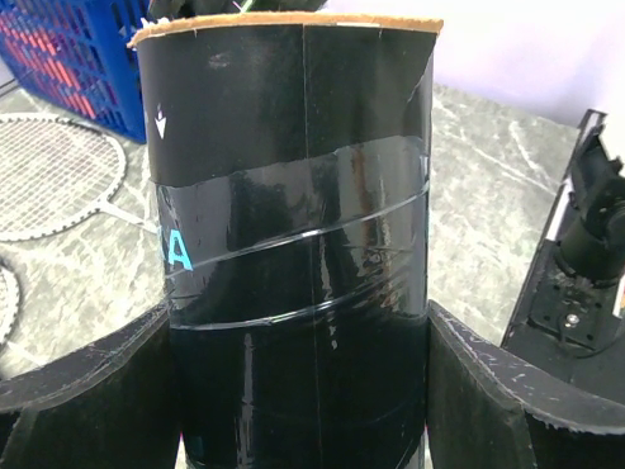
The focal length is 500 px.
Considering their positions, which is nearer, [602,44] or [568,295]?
[568,295]

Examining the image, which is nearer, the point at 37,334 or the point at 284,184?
the point at 284,184

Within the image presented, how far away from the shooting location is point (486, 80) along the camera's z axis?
0.728 metres

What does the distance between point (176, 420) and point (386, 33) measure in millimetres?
99

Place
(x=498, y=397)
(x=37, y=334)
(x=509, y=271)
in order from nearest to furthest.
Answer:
(x=498, y=397) → (x=37, y=334) → (x=509, y=271)

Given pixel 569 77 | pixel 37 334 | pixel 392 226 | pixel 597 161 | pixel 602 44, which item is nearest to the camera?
pixel 392 226

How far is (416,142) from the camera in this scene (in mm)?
103

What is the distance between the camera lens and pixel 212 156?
92 millimetres

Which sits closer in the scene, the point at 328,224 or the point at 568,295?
the point at 328,224

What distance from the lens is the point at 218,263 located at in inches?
3.79

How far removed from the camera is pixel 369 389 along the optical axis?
0.104m

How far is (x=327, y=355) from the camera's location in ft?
0.326

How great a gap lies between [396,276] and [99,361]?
0.060 meters

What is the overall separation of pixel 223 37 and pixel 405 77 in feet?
0.113

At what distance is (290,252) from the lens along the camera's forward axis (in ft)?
0.308

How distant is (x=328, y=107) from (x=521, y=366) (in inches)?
2.37

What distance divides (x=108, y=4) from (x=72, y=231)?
230 millimetres

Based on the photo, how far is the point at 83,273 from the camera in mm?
499

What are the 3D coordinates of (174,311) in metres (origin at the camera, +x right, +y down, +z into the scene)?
(-0.030, 0.017, 0.109)

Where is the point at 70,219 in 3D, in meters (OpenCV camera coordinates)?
(-0.259, -0.015, 0.539)

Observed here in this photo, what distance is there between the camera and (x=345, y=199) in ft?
0.309

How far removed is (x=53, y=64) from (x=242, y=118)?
60.1 cm

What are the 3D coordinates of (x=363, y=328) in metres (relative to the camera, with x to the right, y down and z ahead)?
(0.010, 0.019, 0.101)
